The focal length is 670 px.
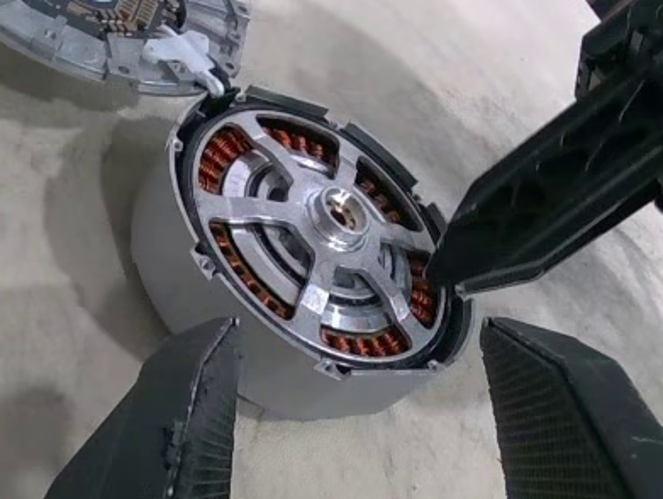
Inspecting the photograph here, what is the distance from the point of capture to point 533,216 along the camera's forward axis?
0.174 metres

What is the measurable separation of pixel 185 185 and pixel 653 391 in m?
0.221

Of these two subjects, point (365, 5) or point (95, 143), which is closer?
point (95, 143)

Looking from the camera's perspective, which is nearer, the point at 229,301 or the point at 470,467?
the point at 229,301

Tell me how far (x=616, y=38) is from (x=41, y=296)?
0.501ft

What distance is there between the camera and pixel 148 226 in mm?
148

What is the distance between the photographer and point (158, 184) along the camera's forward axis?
0.149 metres

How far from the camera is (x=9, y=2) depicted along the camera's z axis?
0.144 meters

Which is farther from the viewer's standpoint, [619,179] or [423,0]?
[423,0]

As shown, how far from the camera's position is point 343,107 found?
0.261 meters

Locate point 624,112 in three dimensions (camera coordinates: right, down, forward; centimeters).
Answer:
(7.2, -3.3, 16.9)

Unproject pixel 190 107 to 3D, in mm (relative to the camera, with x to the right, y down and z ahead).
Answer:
(-34, -34, 162)

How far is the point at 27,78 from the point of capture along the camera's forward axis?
0.170 metres

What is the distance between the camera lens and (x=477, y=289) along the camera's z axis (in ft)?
0.611

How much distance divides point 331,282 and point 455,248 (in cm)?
4.5

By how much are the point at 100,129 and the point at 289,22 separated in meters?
0.123

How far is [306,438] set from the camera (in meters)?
0.154
